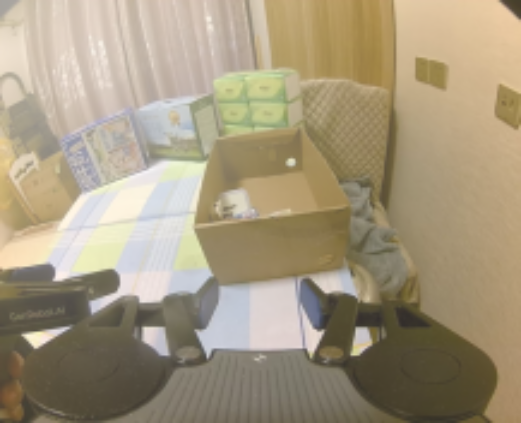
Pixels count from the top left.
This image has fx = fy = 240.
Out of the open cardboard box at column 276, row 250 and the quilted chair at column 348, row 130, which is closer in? The open cardboard box.
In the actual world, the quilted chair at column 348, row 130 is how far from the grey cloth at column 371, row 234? 0.40 m.
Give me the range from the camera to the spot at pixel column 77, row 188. 1.22 m.
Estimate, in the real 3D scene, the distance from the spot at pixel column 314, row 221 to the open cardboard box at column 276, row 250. 0.07 m.
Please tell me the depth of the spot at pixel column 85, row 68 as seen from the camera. 1.20 m.
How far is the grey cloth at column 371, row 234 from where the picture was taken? 0.78 m.
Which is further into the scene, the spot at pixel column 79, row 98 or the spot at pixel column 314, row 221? The spot at pixel column 79, row 98.
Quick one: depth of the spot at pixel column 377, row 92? 0.75 m.
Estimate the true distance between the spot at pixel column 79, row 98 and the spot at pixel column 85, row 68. 0.25 m.
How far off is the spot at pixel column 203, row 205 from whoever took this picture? 0.39 m.
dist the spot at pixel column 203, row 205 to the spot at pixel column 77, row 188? 1.37 m.
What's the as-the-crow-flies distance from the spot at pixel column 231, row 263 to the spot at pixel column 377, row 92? 0.84 m.
